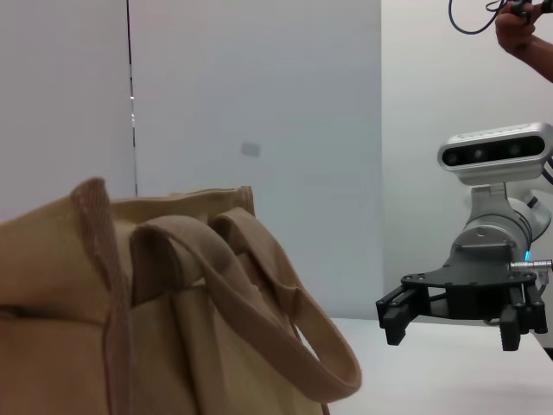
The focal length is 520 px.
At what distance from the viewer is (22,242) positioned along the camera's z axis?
0.609 ft

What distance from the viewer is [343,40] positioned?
803 mm

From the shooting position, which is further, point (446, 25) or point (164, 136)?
point (446, 25)

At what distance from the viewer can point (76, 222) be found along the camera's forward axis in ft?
0.592

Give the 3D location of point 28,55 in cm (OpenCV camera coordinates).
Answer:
(-30.1, -19.3, 66.0)

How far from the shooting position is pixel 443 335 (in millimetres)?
732

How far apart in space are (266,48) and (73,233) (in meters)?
0.695

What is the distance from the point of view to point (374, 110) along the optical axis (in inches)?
31.37

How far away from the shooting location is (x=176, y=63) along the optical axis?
0.848 m

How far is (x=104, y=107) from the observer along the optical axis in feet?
2.709

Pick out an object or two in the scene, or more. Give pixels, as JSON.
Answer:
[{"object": "cable", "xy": [471, 33]}]

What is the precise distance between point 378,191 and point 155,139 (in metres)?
0.366

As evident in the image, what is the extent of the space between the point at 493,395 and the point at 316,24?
56.5 centimetres

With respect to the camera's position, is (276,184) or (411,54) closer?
(276,184)

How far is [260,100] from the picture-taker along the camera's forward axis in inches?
32.48

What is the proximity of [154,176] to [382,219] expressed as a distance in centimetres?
36.9

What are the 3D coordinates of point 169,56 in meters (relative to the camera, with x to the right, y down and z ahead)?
(-0.162, -0.248, 0.850)

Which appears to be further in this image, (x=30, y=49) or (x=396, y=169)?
(x=396, y=169)
